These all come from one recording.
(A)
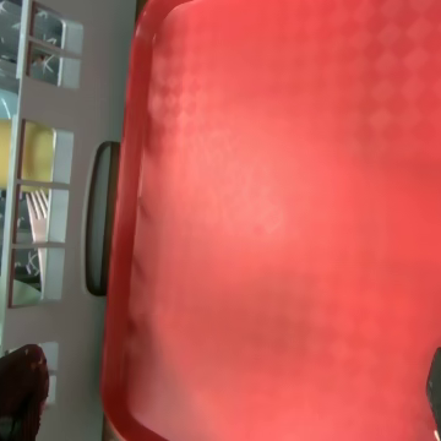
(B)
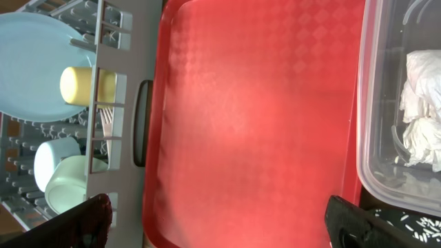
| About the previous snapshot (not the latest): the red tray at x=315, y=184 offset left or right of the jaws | 52mm to the right |
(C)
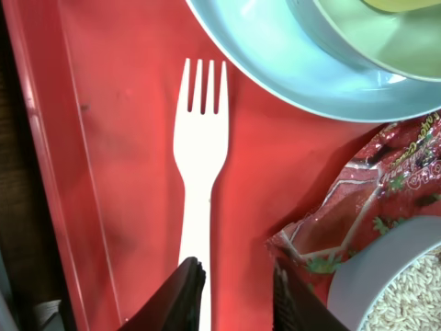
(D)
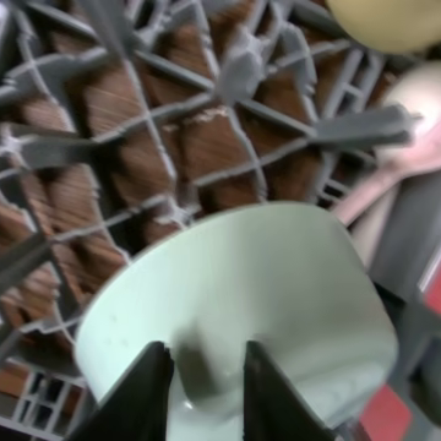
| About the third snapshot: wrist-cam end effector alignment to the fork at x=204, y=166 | 16mm to the left and 8mm up |
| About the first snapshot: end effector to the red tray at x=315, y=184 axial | 186mm |
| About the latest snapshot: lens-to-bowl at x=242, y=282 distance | 105mm |
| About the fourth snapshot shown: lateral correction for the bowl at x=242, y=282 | 10mm to the right |
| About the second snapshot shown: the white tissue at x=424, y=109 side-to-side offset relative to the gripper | 153mm to the right |
